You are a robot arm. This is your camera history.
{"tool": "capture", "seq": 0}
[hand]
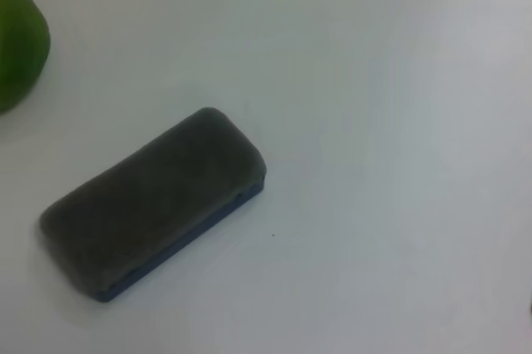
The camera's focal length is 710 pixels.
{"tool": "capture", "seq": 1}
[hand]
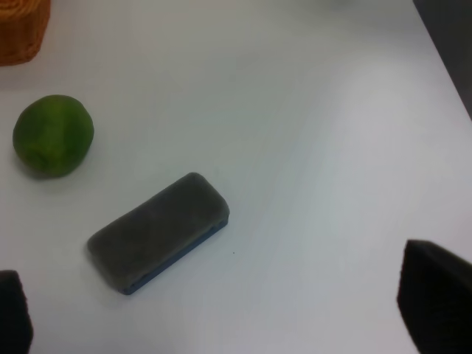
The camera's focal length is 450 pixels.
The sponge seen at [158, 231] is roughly 4.8 cm across.
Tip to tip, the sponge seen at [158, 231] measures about 10.0 cm.
